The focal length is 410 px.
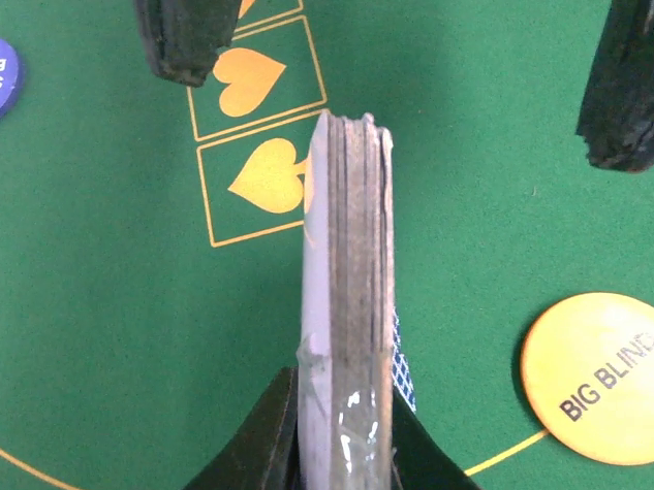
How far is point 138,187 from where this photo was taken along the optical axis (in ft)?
0.533

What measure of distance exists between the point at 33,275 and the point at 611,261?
213 millimetres

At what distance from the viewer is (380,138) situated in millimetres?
53

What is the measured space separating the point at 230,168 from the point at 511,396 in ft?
0.416

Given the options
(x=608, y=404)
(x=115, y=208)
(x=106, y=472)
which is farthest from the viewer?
(x=115, y=208)

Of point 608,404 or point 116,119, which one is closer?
point 608,404

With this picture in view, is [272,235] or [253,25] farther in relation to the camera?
[253,25]

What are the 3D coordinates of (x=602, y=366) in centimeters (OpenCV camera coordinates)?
(8.2, 3.6, 11.9)

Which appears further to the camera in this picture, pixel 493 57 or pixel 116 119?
pixel 116 119

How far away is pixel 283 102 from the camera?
0.160m

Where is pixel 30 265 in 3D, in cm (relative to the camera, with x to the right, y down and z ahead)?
(-12.2, 0.8, 16.3)

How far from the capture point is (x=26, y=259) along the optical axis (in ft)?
0.538

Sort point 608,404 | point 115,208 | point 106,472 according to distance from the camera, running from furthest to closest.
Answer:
point 115,208, point 106,472, point 608,404

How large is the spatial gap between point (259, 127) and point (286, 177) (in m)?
0.025

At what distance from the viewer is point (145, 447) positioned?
0.140 metres

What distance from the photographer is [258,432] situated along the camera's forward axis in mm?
63

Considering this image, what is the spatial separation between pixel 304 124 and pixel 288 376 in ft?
0.337

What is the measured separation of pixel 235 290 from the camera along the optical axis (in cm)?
14.7

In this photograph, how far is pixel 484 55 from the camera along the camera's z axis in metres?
0.151

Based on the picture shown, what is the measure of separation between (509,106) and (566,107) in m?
0.019

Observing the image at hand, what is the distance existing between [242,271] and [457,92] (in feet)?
0.339

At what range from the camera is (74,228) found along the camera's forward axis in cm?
16.3

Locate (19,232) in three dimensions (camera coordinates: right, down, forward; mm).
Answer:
(-130, -5, 167)
